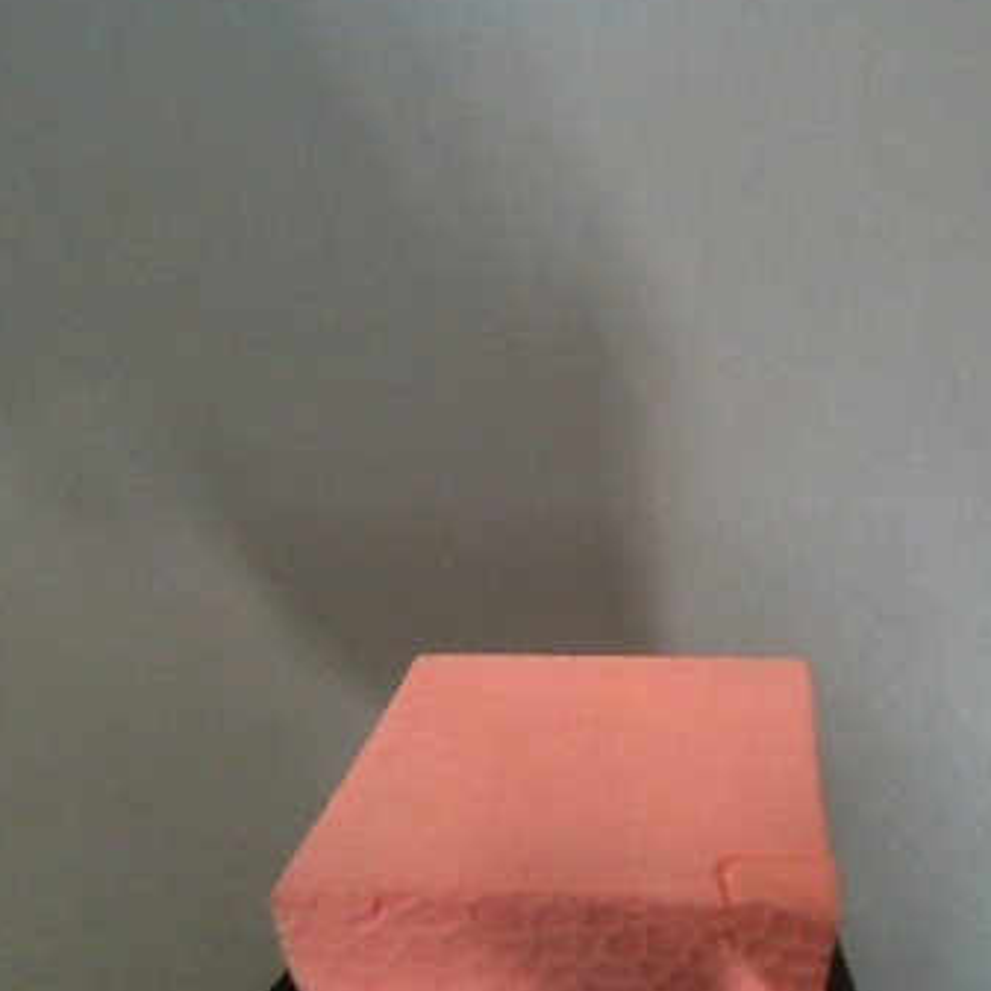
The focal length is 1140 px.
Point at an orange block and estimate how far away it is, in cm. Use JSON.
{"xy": [560, 898], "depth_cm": 11.9}
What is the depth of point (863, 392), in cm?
22.8
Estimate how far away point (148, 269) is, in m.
0.22
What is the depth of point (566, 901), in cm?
11.9
